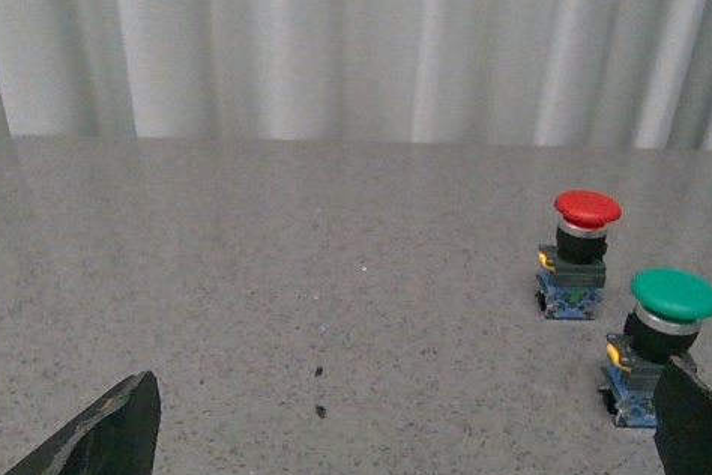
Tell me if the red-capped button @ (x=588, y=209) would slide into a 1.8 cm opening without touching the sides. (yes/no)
no
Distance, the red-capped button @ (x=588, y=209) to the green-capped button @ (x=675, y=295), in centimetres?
9.2 cm
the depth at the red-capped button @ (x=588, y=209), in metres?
0.352 m
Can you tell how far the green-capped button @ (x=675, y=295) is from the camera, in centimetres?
27.2 cm
